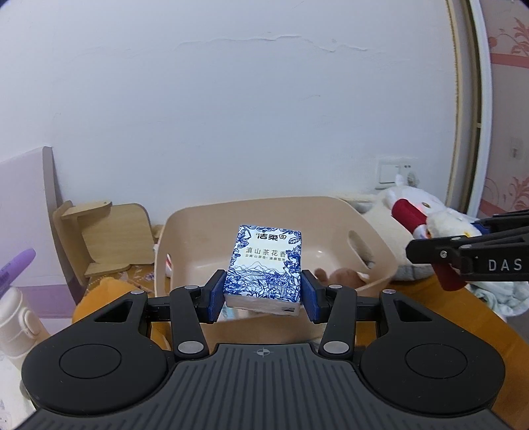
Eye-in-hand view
At a constant speed, which of the blue-and-white tissue pack or the orange plush would the camera reach later if heading straight for it?
Answer: The orange plush.
Is it accurate to tell a viewer of this photo that the blue-and-white tissue pack sits on the left side of the orange plush?
Answer: No.
If a cloth is pulled across the picture starting from the right edge, which gets covered first: the blue-and-white tissue pack or the orange plush?
Answer: The blue-and-white tissue pack.
Pulled directly away from the camera, would the blue-and-white tissue pack lead the way ahead of the orange plush?
Answer: No.
